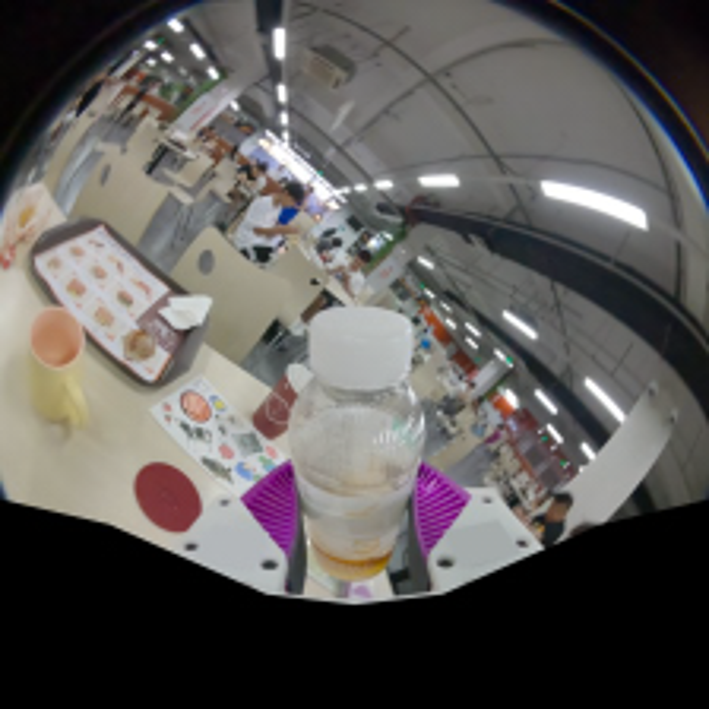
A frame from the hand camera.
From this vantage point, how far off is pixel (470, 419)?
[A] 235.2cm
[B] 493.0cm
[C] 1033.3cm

B

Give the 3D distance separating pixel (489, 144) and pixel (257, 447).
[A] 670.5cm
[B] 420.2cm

B

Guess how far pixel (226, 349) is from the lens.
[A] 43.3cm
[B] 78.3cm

B

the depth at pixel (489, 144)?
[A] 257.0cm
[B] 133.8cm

A

